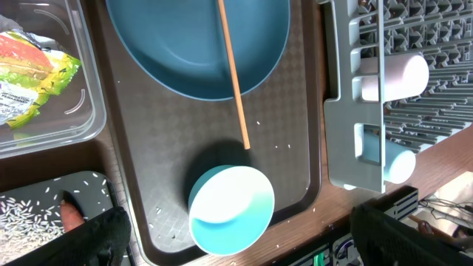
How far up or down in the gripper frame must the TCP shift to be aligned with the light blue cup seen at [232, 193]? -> Down 15.8 cm
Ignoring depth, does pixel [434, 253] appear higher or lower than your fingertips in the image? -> Lower
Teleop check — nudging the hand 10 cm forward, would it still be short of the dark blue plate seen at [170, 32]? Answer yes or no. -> Yes
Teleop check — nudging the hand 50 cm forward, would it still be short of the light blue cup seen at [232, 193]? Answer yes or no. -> No
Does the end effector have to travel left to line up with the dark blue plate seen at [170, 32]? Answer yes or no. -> Yes
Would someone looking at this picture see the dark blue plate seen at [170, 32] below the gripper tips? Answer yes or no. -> No
